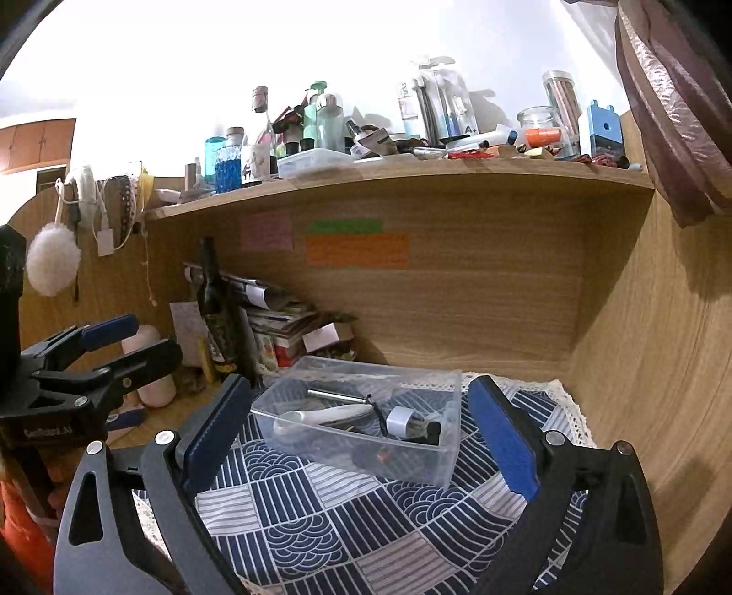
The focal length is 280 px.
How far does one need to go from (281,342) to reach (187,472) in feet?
1.503

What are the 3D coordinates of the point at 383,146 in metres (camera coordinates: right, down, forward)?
(0.023, -0.150, 0.238)

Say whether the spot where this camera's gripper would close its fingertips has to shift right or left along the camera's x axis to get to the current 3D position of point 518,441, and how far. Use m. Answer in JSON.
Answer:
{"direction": "right", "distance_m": 0.048}

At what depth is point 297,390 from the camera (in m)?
0.442

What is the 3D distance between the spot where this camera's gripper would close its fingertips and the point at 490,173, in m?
0.212

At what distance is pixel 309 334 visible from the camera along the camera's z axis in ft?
1.706

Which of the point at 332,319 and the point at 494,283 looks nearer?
the point at 494,283

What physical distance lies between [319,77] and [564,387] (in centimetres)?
78.6

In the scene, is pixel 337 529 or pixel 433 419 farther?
pixel 433 419

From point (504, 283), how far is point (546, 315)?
0.335 ft

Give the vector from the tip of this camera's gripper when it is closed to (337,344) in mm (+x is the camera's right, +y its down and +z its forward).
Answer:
(-43, 42, 406)

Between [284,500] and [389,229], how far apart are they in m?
0.445

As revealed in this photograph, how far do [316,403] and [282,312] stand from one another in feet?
0.595

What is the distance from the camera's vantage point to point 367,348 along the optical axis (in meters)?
0.570

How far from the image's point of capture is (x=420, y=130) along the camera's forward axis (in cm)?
37.5

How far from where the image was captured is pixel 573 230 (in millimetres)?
358

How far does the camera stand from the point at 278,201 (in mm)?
405

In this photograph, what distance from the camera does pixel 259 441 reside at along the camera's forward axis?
355mm

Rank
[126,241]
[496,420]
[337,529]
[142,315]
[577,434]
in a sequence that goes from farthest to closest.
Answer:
[142,315]
[126,241]
[577,434]
[337,529]
[496,420]

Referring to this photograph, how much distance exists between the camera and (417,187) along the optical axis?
342 mm

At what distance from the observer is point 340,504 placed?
0.259m

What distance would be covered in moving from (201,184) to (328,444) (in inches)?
17.31

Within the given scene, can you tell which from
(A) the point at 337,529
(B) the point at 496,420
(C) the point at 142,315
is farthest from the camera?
(C) the point at 142,315

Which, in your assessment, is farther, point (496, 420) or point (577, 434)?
point (577, 434)

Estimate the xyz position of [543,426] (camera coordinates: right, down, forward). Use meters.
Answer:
(0.276, 0.183, 0.328)

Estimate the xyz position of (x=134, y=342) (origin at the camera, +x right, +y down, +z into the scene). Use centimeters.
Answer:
(-40.3, 6.8, 38.3)

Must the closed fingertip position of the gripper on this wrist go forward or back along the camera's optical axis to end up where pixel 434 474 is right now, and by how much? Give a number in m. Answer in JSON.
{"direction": "forward", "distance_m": 0.137}
